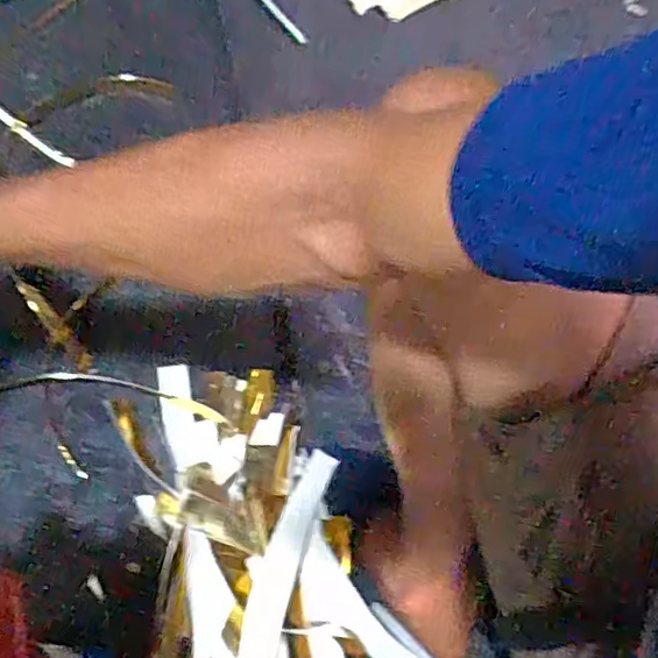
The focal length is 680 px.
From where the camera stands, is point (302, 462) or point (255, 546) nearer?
point (255, 546)

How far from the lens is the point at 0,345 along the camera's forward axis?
633mm

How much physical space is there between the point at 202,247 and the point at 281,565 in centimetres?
33.3

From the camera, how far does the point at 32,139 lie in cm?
73.4

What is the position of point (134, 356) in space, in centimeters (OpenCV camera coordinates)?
(-20.0, 2.9, 67.8)

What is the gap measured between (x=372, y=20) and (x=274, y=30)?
0.117 m

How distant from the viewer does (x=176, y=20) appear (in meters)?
0.823

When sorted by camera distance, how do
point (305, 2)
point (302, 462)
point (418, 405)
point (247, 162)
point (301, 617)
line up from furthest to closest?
1. point (305, 2)
2. point (302, 462)
3. point (301, 617)
4. point (418, 405)
5. point (247, 162)

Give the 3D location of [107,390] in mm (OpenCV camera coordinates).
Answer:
(-222, 61, 653)

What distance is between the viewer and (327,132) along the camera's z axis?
31.7 centimetres

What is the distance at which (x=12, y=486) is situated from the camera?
60.5cm

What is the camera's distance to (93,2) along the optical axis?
82.0 cm

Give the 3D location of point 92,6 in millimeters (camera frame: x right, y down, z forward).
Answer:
(-278, -369, 822)

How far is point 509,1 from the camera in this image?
0.909 meters

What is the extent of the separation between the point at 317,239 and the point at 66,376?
416 millimetres

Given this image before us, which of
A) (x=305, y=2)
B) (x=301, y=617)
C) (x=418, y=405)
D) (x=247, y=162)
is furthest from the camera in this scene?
(x=305, y=2)

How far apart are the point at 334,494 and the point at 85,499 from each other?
24.5 cm

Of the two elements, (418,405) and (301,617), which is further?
(301,617)

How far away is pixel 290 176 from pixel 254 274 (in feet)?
0.169

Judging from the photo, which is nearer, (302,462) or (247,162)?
(247,162)

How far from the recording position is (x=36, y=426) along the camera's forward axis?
2.060 ft

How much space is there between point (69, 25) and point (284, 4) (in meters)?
0.257

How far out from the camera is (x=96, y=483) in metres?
0.635
